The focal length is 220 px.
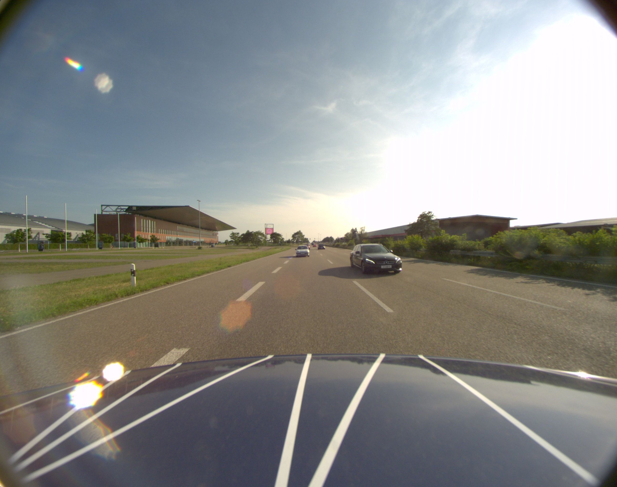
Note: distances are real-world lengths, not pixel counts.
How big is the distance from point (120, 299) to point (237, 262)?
12766 mm

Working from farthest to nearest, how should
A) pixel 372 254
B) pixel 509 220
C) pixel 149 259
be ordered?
pixel 509 220, pixel 149 259, pixel 372 254

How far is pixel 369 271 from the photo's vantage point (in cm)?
1217

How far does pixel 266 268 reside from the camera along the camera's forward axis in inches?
624

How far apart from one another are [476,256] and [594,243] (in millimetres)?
5053

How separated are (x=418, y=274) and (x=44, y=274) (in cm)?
2852

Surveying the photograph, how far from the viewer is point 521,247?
1042 centimetres

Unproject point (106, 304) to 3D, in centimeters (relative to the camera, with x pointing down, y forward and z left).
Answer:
(175, 646, 605)

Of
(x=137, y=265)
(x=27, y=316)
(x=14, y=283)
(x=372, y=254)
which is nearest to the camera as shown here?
(x=27, y=316)

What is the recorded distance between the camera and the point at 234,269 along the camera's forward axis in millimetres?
15501

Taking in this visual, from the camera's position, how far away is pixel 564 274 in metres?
8.37

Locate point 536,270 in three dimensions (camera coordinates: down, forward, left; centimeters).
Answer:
(102, 900, -943)

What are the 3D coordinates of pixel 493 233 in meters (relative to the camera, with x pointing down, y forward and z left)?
(-4.48, 77.67, -65.88)

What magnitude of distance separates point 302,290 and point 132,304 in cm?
534

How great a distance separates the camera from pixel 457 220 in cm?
7142

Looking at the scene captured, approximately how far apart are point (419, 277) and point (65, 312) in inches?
468

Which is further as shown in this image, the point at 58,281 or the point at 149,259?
the point at 149,259

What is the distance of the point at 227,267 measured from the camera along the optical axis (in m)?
16.1

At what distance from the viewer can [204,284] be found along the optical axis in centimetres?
988

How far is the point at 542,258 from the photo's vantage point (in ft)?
31.5

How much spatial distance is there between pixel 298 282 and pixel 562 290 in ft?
28.3

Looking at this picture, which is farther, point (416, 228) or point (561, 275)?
point (416, 228)
